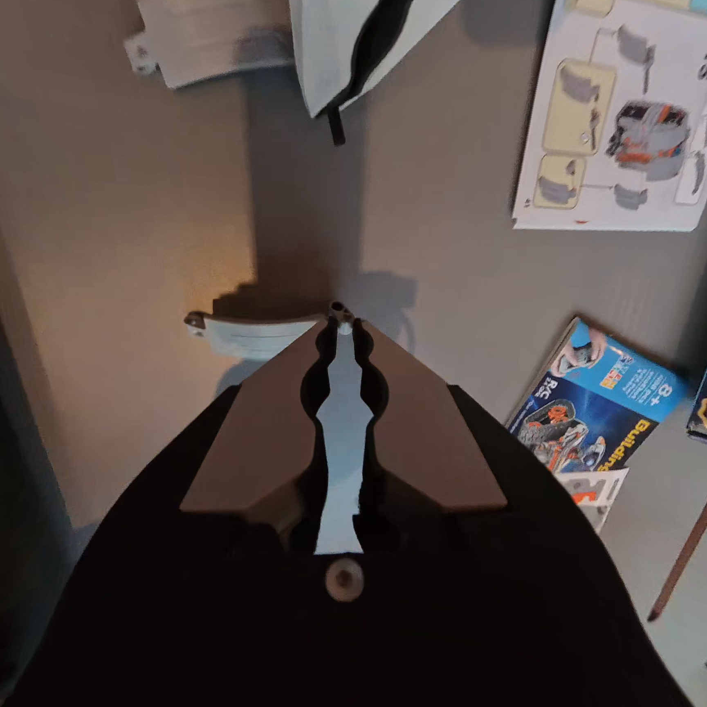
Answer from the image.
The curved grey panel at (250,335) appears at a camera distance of 5.8 inches.
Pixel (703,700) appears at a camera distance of 110.3 inches.
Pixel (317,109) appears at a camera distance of 4.8 inches.
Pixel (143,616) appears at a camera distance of 1.8 inches.
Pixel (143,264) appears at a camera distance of 5.5 inches.
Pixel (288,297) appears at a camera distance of 6.3 inches.
